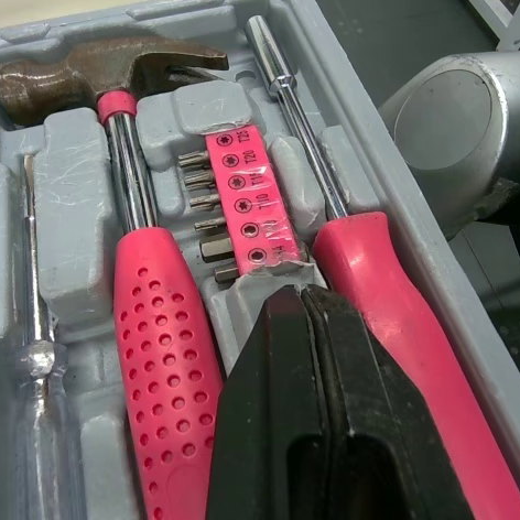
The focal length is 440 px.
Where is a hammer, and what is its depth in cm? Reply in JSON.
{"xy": [136, 233], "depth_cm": 10.4}
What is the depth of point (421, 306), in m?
0.10
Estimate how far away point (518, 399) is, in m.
0.09
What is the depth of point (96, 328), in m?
0.11
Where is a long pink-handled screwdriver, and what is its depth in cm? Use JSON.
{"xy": [350, 244], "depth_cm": 10.3}
